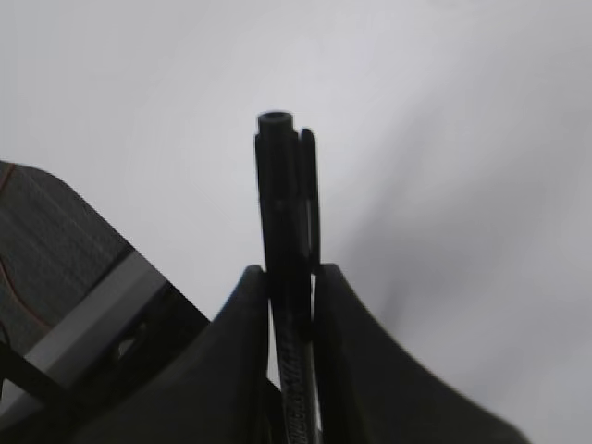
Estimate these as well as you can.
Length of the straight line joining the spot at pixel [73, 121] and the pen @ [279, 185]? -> approximately 17.9 centimetres
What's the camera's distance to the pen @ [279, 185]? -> approximately 9.7 centimetres
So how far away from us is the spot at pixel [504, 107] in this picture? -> approximately 19.1 centimetres
